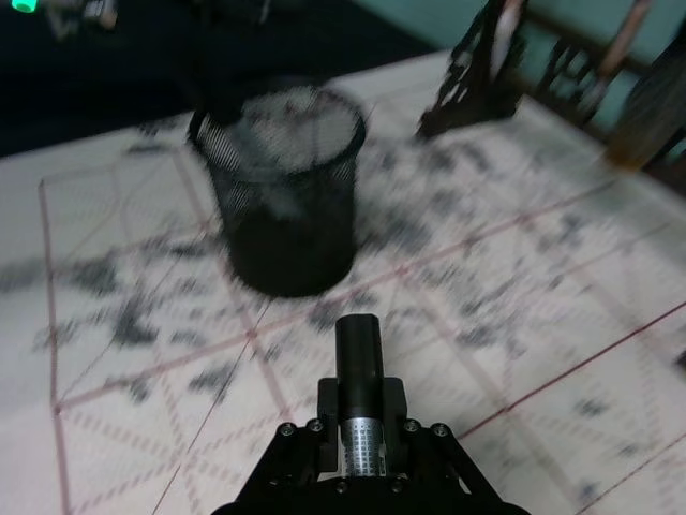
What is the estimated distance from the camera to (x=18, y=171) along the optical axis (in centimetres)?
31.3

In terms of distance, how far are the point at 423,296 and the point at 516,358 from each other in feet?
0.185

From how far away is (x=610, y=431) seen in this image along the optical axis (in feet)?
0.613

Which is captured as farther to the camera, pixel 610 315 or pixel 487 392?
pixel 610 315

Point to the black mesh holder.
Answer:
(284, 188)

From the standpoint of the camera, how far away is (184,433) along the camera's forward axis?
19.0 centimetres

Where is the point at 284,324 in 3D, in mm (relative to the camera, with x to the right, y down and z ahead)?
(-30, 36, 226)

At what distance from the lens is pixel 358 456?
148mm

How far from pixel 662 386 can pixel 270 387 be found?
0.187m

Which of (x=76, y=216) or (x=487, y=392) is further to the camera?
(x=76, y=216)

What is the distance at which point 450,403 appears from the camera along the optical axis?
0.197 meters

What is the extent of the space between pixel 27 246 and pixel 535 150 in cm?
35.6

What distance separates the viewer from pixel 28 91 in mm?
389

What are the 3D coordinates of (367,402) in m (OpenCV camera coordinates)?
(0.010, 0.054, 0.156)

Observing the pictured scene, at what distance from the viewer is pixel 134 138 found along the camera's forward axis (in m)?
0.336

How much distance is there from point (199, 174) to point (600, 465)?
290 millimetres

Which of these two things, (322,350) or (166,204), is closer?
(322,350)

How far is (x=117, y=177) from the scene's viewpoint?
12.02 inches
